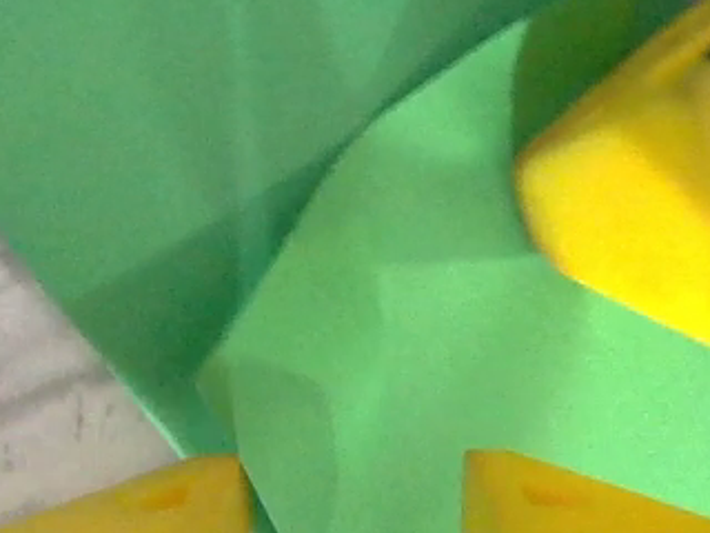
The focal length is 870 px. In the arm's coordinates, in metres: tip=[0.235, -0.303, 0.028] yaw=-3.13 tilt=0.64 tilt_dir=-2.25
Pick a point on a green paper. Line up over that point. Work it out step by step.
Green paper: pixel (404, 338)
Going straight down, the gripper lands at: (305, 469)
Error right in the picture ~ 0.014 m
Error up in the picture ~ 0.014 m
Picture right, in the arm's axes = (cos(yaw), sin(yaw)) = (cos(-3.13), sin(-3.13)) = (-1.000, -0.012)
Picture up, in the arm's axes = (-sin(yaw), cos(yaw)) = (0.012, -1.000)
Move = error right * picture right + error up * picture up = 0.014 * (-1.000, -0.012) + 0.014 * (0.012, -1.000) = (-0.014, -0.014) m
Goal = tip + move = (0.235, -0.303) + (-0.014, -0.014) = (0.221, -0.317) m
Distance to move = sqrt((-0.014)**2 + (-0.014)**2) = 0.01980 m
Lined up already (within 0.02 m)? 0.01980 < 0.02, so yes
